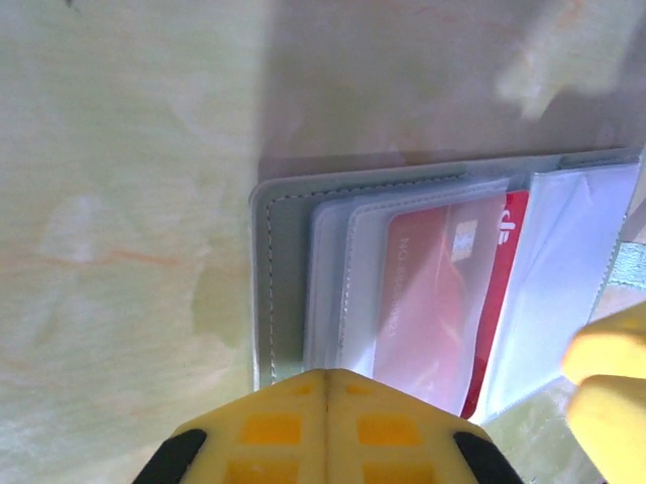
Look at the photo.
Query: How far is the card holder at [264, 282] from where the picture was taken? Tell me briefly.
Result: Close to 8.4 cm.
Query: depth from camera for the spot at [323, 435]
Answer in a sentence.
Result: The depth is 6.3 cm.
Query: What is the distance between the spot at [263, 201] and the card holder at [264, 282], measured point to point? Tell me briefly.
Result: 1.8 cm or so.
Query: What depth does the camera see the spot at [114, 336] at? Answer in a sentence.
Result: That's 7.3 cm.
